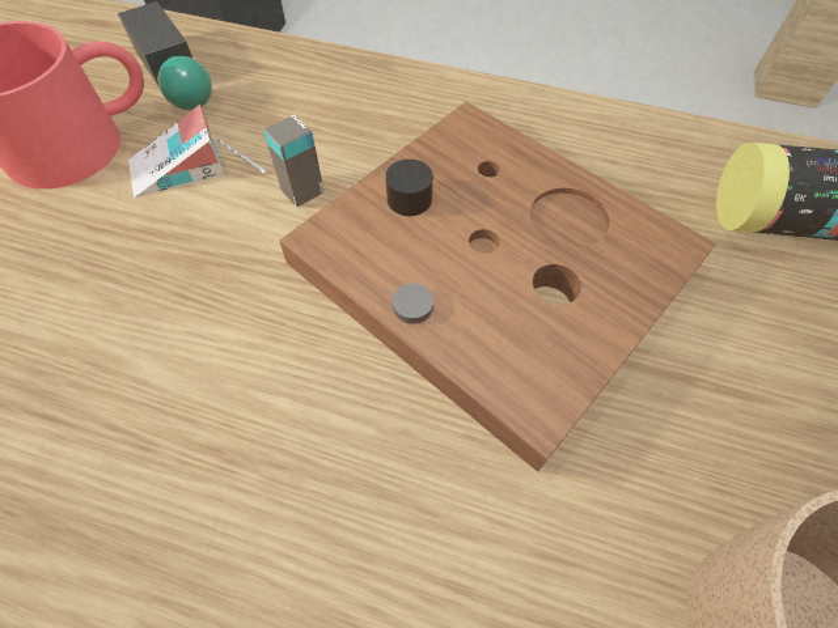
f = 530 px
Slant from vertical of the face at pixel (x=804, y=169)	72°
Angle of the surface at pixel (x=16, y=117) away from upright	0°
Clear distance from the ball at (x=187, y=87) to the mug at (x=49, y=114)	1.0 cm
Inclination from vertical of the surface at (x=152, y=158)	64°
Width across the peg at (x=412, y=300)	2.4 cm
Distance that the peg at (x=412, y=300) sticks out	0.7 cm
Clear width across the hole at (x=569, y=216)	5.1 cm
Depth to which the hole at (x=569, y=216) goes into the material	0.5 cm
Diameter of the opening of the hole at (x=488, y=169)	1.6 cm
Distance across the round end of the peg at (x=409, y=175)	3.0 cm
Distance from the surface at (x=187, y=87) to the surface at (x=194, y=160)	7.3 cm
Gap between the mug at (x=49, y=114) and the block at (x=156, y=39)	2.5 cm
